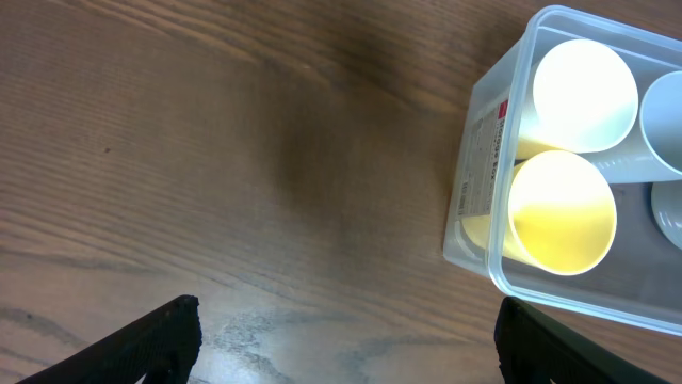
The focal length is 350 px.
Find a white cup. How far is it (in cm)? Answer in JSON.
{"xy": [579, 115], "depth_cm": 22.7}
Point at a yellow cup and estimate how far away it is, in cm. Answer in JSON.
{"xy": [559, 234], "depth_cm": 24.3}
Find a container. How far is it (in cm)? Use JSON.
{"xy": [626, 292], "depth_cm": 31.1}
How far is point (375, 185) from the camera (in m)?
0.291
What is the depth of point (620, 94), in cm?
23.1
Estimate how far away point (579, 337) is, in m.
0.069
